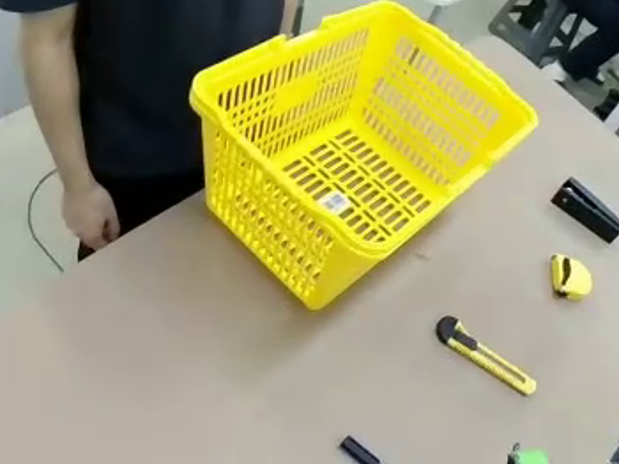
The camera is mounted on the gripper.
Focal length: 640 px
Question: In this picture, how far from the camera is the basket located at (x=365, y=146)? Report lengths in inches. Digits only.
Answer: 35

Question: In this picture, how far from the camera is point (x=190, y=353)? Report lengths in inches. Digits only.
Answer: 26

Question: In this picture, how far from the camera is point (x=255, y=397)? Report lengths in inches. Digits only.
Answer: 25

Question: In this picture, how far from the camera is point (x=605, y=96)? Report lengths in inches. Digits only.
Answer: 115

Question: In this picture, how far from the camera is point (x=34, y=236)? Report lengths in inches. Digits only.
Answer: 64

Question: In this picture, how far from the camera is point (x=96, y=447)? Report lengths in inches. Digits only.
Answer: 22

